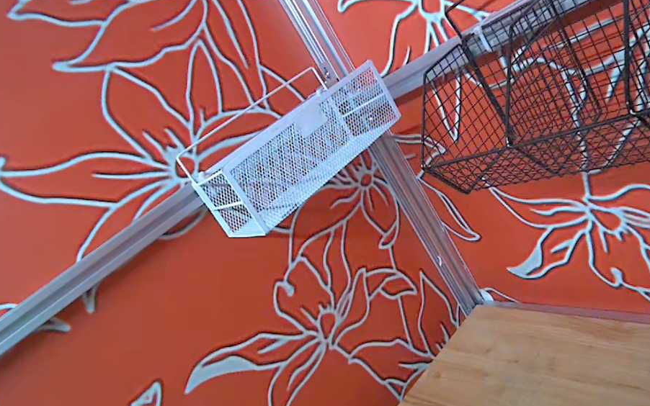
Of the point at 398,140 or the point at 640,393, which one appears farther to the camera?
the point at 398,140

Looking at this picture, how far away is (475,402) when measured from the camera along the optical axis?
0.64 metres

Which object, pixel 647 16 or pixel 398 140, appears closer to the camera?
pixel 647 16

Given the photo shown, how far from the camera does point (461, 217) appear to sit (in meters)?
0.79

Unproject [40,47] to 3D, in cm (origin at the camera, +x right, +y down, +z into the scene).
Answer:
(-33.4, -17.3, 62.8)

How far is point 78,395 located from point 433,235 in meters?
0.56

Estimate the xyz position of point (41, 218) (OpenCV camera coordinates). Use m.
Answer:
(-0.327, 0.018, 0.611)

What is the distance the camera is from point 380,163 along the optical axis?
0.83 metres

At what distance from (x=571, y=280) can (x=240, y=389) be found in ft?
1.63

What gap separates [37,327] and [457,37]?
0.58 meters

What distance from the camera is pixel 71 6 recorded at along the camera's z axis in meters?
0.65

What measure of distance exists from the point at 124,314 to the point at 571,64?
1.949 ft

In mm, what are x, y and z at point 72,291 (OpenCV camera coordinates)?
(-286, 97, 594)

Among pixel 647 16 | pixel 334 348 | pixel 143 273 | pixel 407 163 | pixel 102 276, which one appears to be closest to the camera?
pixel 647 16

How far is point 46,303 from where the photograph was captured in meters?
0.58

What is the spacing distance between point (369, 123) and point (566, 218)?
0.29 metres

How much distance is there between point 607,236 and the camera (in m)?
0.58

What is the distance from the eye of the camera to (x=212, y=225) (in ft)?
2.28

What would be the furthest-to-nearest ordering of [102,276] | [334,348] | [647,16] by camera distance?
[334,348]
[102,276]
[647,16]

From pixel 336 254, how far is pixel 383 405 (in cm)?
25.1

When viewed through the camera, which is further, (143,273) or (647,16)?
(143,273)

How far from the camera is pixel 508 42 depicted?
50.7 centimetres

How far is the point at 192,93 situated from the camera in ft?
2.31
